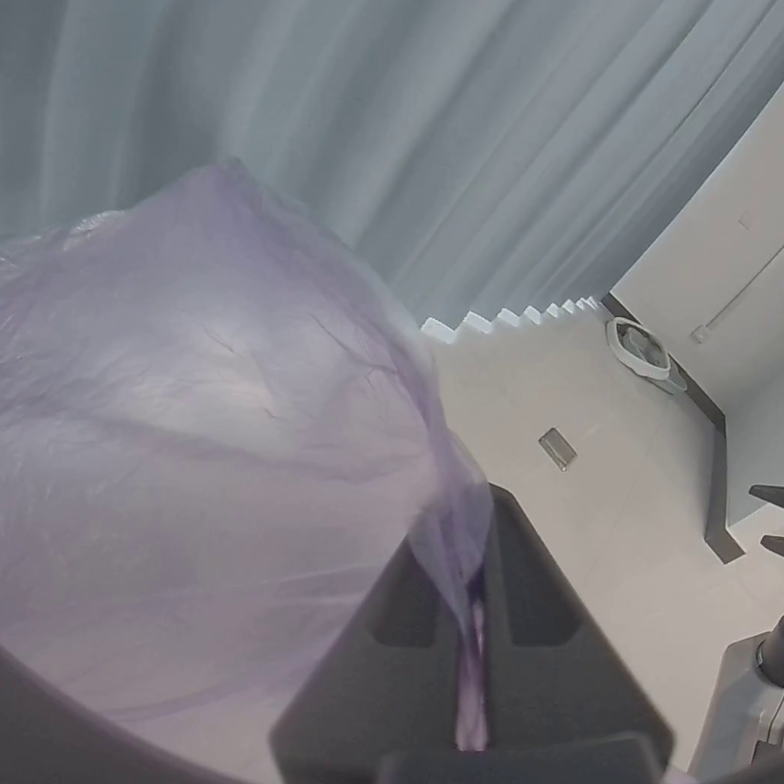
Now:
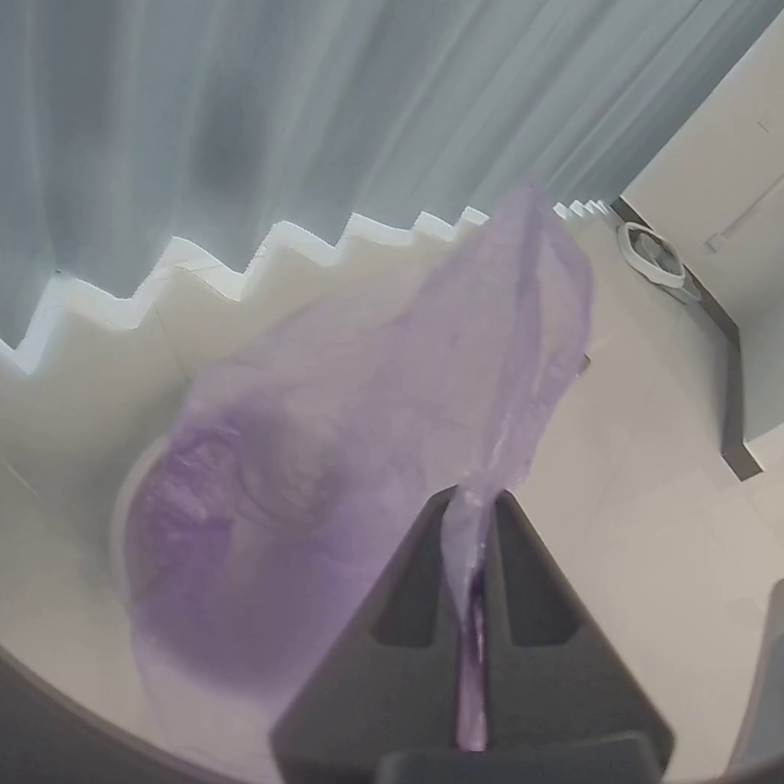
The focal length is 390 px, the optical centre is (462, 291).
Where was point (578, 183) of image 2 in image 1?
[572, 283]
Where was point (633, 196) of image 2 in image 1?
[621, 292]
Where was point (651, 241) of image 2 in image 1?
[639, 335]
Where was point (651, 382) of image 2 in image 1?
[636, 472]
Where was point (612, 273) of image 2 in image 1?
[600, 367]
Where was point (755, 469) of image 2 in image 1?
[737, 551]
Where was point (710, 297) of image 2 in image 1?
[696, 386]
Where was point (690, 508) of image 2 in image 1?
[673, 590]
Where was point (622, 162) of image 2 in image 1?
[613, 260]
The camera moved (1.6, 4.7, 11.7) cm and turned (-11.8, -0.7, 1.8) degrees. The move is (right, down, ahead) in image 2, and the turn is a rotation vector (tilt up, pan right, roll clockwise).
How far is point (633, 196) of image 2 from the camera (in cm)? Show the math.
Match in image 1: (621, 292)
Lens distortion: too large to triangulate
Estimated depth: about 202.5 cm
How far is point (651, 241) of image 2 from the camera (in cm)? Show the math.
Match in image 1: (639, 335)
Lens distortion: too large to triangulate
Estimated depth: about 192.5 cm
